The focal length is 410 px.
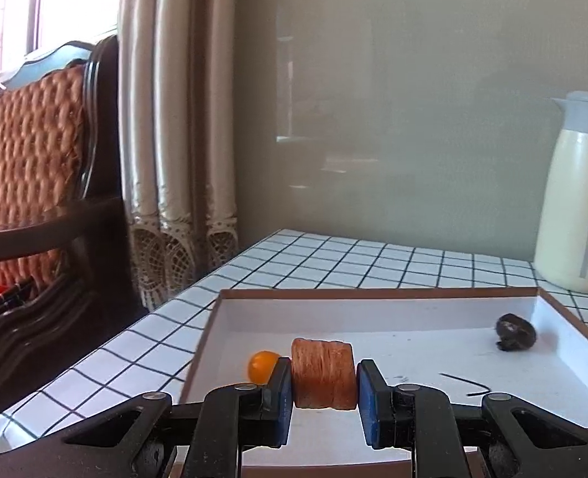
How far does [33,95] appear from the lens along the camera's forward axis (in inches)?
31.59

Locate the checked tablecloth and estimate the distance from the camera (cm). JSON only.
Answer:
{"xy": [354, 258], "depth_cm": 61.4}

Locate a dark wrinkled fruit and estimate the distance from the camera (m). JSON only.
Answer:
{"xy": [515, 331], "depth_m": 0.340}

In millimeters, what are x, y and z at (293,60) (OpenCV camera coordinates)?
(-5, -320, 696)

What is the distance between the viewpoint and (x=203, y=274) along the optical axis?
0.75 metres

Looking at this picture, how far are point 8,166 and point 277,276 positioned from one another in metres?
0.79

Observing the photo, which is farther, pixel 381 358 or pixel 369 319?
pixel 369 319

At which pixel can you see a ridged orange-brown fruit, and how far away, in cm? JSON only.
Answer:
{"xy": [323, 373], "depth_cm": 13.5}

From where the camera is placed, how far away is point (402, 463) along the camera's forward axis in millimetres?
186

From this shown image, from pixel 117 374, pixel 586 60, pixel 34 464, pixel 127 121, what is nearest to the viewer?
pixel 34 464

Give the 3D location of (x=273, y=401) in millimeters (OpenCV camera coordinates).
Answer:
(-6, 42, 101)

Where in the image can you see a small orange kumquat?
(263,364)

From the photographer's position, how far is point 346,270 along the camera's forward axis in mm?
568

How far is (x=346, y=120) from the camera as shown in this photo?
688 millimetres

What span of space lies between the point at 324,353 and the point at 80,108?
0.80 meters

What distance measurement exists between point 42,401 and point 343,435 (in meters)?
0.25

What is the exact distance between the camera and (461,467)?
2.43 inches

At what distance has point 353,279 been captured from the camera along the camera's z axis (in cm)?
53.8

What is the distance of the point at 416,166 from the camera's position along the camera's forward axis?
66.0 cm

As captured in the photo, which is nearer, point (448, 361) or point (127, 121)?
point (448, 361)

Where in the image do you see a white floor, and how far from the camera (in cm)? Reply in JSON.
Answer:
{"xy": [437, 356], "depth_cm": 35.3}

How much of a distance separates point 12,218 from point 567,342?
1.06 m
